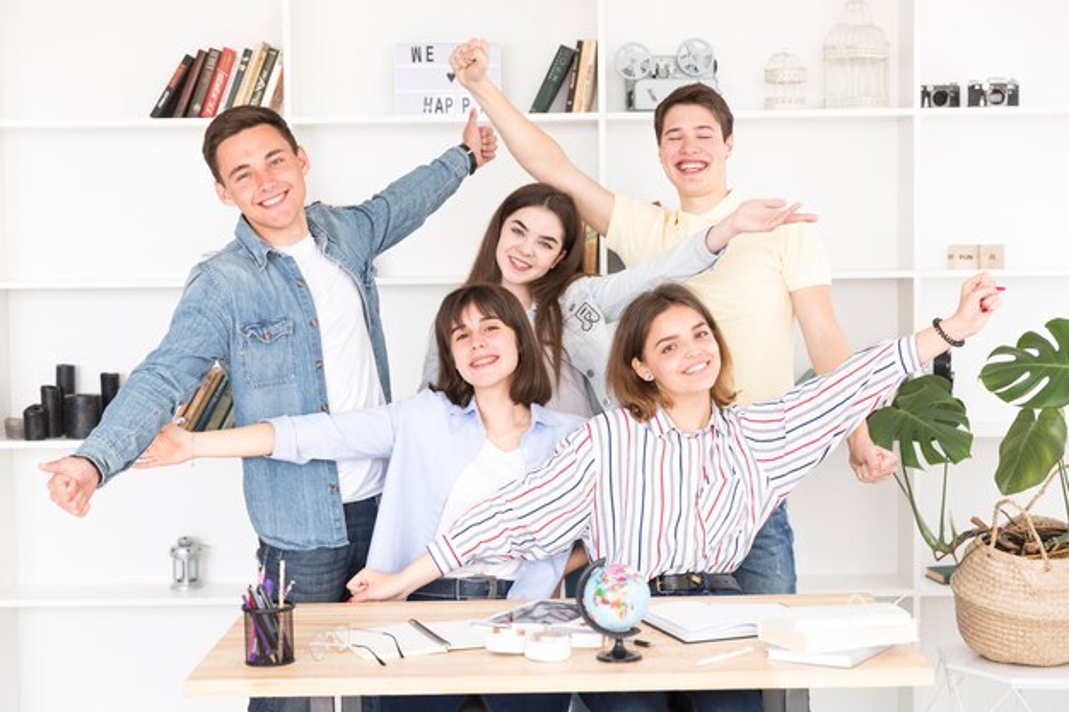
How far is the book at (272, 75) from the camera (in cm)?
420.7
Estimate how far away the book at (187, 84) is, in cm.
419.5
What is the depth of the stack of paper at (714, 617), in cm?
251.0
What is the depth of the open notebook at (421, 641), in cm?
245.9
